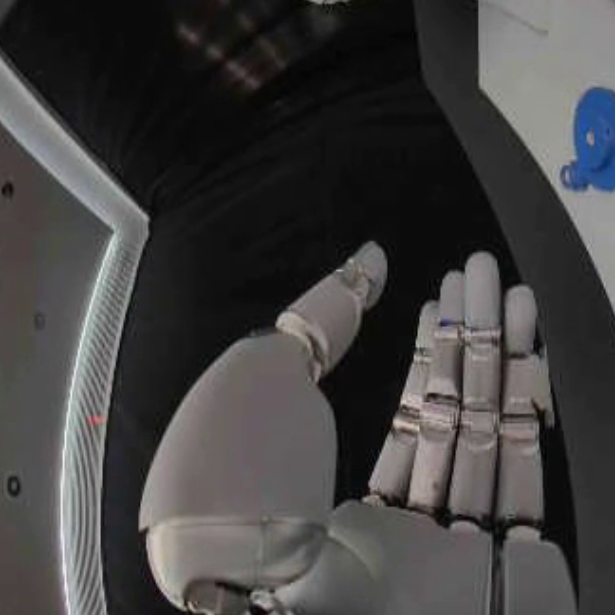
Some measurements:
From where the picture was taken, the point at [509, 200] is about 26cm away.
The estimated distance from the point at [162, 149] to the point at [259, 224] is 77cm.
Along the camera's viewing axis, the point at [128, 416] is 132cm out.
